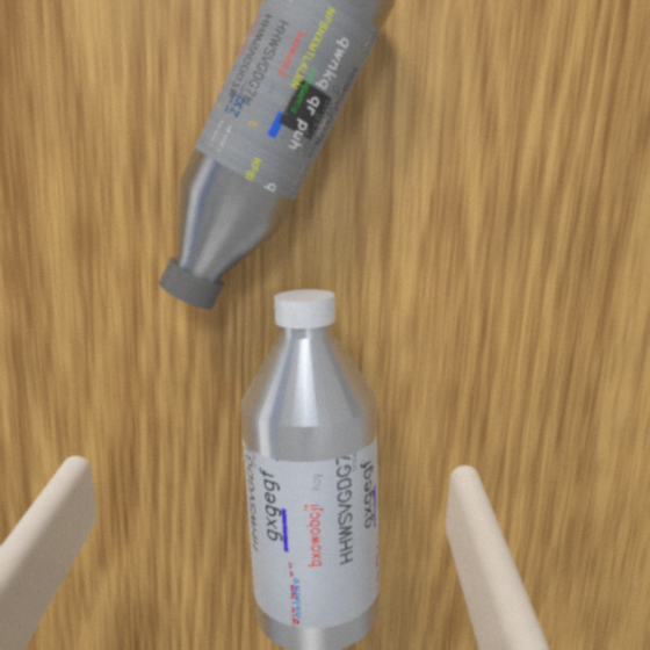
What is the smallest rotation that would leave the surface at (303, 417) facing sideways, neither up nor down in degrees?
58
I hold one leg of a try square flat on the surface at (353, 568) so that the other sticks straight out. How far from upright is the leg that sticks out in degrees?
34
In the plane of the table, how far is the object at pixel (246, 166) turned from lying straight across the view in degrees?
62
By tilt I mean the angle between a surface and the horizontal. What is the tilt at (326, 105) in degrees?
49
